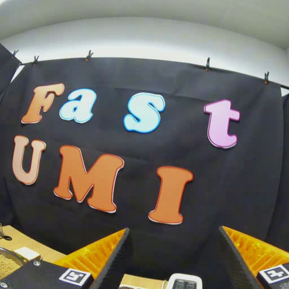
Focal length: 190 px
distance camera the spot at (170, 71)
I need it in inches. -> 35.7 in
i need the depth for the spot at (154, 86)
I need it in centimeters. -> 87.8 cm
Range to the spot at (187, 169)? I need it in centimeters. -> 75.7 cm
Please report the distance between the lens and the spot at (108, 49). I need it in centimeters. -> 183.0 cm
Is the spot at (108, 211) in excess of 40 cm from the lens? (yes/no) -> Yes
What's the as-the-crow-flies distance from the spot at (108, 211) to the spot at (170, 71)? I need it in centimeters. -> 87.1 cm
